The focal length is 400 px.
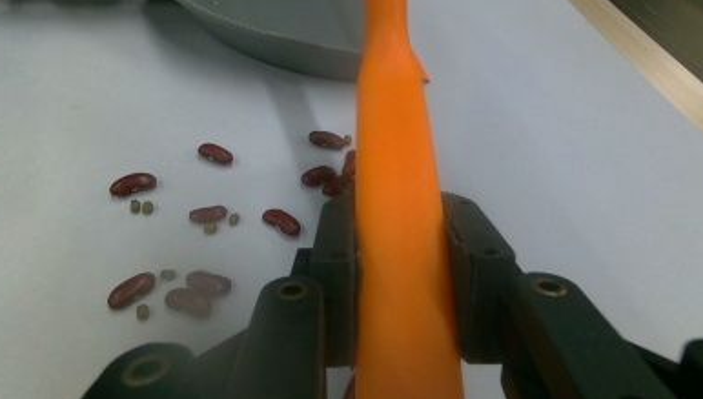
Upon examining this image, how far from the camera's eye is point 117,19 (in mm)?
229

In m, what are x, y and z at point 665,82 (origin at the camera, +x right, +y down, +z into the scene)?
(0.263, -0.098, 0.324)

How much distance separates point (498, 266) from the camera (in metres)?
0.072

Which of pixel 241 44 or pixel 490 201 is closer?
pixel 490 201

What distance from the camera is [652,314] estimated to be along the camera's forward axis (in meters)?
0.168

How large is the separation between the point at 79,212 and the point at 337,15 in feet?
0.621

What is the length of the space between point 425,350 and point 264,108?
16.3cm

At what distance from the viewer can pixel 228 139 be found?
0.623 ft

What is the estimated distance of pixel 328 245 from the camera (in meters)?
0.080

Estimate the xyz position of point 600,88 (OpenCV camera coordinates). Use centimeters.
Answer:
(17.0, -7.6, 26.7)

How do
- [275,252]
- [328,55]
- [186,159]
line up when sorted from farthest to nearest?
[328,55]
[186,159]
[275,252]

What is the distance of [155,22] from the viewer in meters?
0.233

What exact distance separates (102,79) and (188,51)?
46mm

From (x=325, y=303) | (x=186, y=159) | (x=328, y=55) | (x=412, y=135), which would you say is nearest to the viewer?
(x=325, y=303)

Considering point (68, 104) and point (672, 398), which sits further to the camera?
point (68, 104)

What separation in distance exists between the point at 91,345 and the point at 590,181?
237 mm

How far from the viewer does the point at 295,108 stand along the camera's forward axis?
0.209 m

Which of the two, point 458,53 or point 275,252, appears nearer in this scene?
point 275,252

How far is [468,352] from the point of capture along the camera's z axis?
7.7cm

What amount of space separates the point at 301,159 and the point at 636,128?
21.4 centimetres

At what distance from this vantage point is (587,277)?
0.175m

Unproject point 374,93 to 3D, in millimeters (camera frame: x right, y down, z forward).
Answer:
(6, -28, 107)

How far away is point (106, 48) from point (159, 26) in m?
0.033
